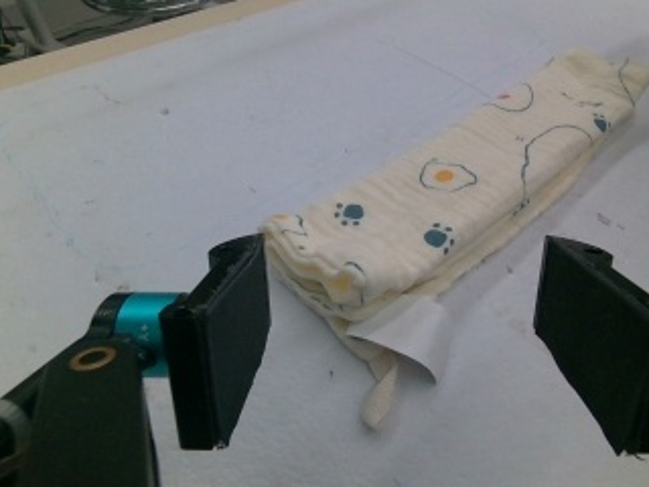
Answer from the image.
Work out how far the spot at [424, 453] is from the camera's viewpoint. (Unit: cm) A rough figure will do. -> 16 cm.
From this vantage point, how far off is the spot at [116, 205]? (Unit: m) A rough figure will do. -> 0.25 m.
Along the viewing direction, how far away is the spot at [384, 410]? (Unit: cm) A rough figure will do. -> 17 cm.
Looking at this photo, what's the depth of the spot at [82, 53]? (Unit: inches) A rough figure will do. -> 14 in.
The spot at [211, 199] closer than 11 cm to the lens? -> No.
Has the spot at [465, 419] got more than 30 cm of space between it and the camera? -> No.
